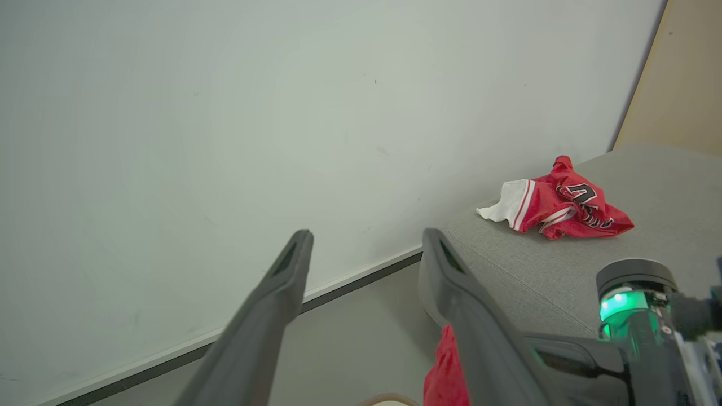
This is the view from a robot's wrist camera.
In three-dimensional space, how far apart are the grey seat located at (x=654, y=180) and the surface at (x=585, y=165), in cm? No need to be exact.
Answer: 15 cm
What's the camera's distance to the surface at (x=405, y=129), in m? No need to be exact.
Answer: 0.72 m
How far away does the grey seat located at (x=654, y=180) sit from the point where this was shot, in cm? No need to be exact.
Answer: 64 cm
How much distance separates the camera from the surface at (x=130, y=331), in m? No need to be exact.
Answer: 0.60 m
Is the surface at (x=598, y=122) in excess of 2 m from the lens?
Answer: no
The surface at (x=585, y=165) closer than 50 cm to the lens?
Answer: no
